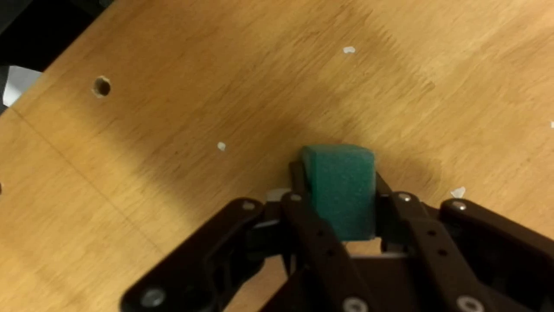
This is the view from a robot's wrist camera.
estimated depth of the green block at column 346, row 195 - 137 millimeters.
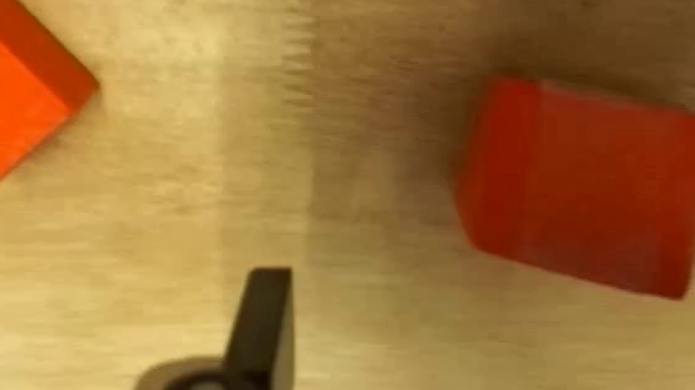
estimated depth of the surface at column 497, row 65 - 180 millimeters.
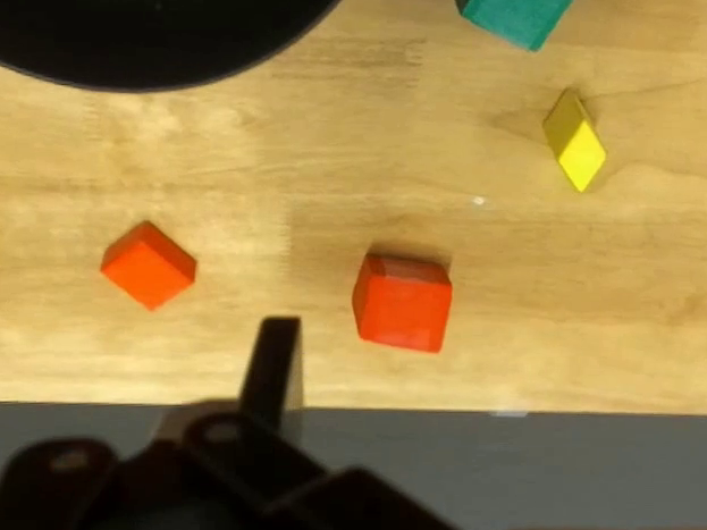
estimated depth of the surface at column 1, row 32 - 266 millimeters.
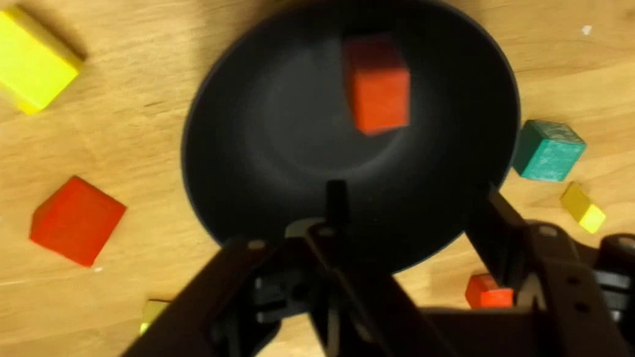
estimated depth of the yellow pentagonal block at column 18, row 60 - 213 millimeters.
